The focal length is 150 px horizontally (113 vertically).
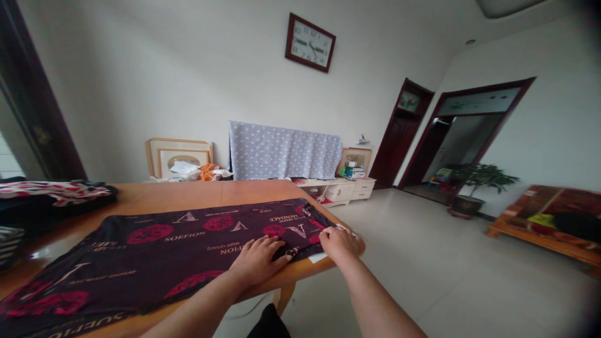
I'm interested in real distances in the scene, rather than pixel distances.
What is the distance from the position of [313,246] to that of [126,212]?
68.7cm

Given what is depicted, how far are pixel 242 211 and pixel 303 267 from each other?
0.35 m

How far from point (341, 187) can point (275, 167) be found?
38.45 inches

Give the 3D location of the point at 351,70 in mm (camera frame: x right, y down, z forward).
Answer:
(599, -1662, 1828)

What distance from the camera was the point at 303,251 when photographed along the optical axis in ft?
1.38

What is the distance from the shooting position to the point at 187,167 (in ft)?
4.74

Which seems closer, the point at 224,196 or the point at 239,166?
the point at 224,196

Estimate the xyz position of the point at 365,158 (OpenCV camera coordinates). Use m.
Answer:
(1.137, -0.361, 2.687)

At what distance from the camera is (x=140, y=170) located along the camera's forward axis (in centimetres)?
149.1

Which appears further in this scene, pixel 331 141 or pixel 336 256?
pixel 331 141

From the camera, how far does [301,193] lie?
0.88 m

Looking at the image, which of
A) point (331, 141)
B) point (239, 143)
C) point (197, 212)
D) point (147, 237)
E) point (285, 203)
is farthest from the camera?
point (331, 141)

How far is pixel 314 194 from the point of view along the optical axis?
85.00 inches

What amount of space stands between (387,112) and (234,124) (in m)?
2.33

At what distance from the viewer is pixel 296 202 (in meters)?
0.72

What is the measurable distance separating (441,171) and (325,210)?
204.77 inches

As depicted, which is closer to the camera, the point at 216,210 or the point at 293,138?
the point at 216,210

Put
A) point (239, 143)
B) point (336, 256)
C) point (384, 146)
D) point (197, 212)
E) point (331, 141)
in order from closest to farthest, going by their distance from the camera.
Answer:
point (336, 256), point (197, 212), point (239, 143), point (331, 141), point (384, 146)

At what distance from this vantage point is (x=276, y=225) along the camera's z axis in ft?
1.74

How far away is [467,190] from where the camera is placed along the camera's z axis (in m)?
2.38

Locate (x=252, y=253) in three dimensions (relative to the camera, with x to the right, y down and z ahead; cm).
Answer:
(-11.8, 25.5, 35.7)

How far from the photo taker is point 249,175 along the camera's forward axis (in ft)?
5.30

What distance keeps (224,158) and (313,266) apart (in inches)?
63.71
